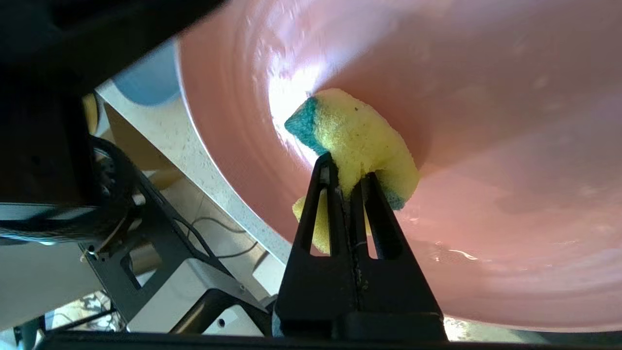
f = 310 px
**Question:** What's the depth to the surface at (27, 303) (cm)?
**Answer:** 129.2 cm

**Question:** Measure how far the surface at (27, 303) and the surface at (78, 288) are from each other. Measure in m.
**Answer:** 0.218 m

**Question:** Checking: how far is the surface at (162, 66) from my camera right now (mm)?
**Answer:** 357 mm

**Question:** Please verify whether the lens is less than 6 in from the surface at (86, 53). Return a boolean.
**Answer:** true

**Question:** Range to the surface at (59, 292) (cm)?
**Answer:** 141.9 cm

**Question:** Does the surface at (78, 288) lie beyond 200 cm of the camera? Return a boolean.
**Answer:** false

